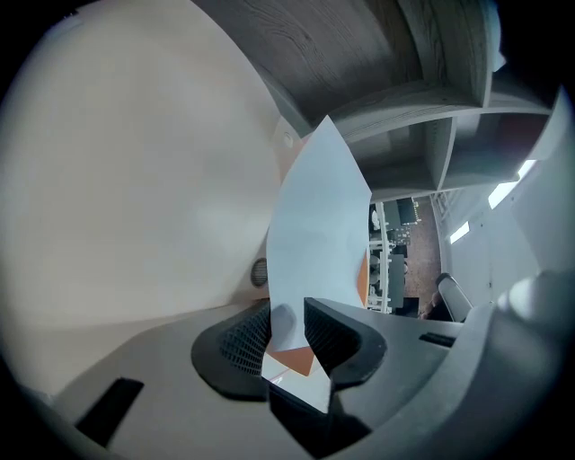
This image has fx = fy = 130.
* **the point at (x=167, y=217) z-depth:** 67 mm
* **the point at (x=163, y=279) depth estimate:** 62 mm
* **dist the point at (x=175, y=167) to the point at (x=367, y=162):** 508 mm
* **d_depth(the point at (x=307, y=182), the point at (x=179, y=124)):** 115 mm
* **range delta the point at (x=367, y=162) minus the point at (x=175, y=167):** 318 mm
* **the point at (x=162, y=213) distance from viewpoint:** 64 mm
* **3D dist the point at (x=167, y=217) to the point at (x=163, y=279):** 38 mm
